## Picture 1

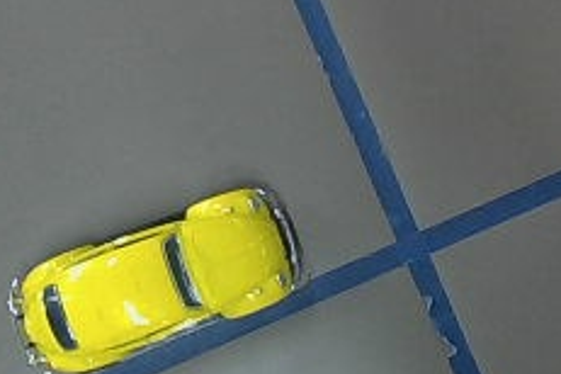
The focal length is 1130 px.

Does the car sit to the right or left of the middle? left
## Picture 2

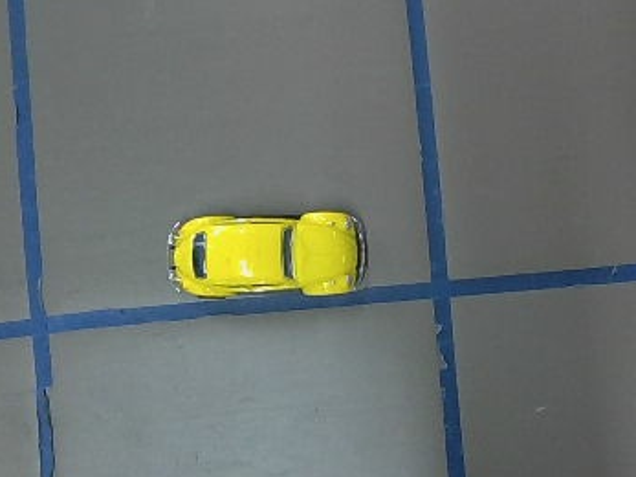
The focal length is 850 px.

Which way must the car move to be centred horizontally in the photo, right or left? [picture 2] right
